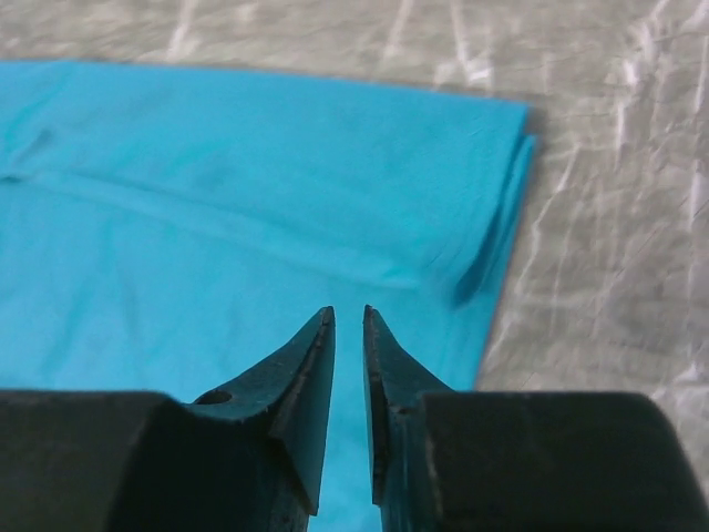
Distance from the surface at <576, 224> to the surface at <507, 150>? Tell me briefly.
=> The straight-line distance between the surface at <507, 150> and the surface at <576, 224> is 4.3 centimeters.
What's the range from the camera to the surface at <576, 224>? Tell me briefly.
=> Along the camera's viewing axis, the surface at <576, 224> is 18.4 centimeters out.
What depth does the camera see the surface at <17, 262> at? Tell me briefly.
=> The camera is separated from the surface at <17, 262> by 31.2 centimeters.
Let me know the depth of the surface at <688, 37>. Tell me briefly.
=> The distance from the camera to the surface at <688, 37> is 15.9 centimeters.
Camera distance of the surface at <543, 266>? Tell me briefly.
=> The range from the camera to the surface at <543, 266> is 19.2 centimeters.
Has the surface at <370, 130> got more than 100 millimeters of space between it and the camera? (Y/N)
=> Y
